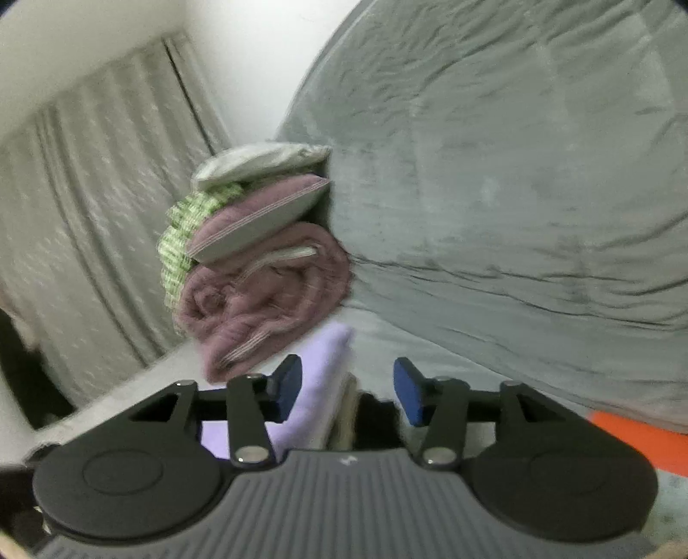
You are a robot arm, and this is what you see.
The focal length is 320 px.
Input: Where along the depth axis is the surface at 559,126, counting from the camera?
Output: 0.25 metres.
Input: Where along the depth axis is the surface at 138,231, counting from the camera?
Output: 1.95 metres.
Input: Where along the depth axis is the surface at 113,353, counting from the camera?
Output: 1.93 metres.
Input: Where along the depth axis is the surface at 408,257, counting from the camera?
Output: 0.61 metres.
